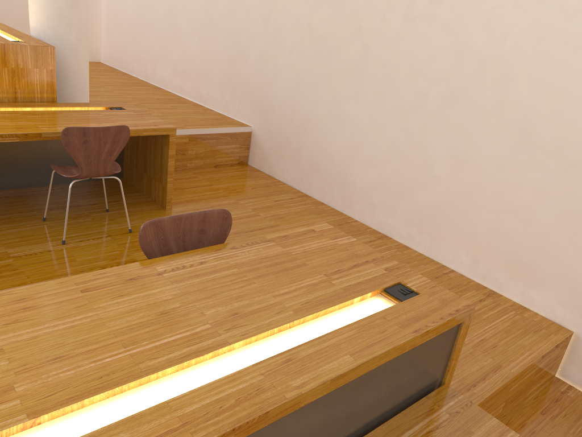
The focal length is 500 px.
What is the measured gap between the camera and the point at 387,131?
3.64m

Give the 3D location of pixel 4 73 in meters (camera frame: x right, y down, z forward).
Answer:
(-1.89, -0.96, 3.33)

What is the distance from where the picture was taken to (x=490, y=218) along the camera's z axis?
3148 mm

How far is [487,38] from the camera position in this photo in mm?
2994

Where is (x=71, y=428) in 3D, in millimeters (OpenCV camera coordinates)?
(-455, 435, 1045)

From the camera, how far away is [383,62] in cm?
358

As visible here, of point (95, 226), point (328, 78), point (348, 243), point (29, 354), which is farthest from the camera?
point (328, 78)

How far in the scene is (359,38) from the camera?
146 inches

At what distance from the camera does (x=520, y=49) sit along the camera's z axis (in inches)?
113

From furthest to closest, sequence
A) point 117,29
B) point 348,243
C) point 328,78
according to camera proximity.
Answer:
1. point 117,29
2. point 328,78
3. point 348,243

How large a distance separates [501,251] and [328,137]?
1.63 metres

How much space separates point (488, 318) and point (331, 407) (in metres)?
1.81

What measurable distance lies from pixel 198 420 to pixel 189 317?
385 mm

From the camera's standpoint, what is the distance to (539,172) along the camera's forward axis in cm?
288

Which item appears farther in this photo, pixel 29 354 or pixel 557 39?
pixel 557 39

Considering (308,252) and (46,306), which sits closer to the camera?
(46,306)

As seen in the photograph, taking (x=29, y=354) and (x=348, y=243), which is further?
(x=348, y=243)

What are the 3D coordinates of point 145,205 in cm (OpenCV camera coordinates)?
(-105, -10, 366)

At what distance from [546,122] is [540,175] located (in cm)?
30

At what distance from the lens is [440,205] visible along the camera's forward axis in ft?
11.2

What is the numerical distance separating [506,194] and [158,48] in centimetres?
449

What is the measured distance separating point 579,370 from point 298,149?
8.64 ft

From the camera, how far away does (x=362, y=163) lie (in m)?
3.86
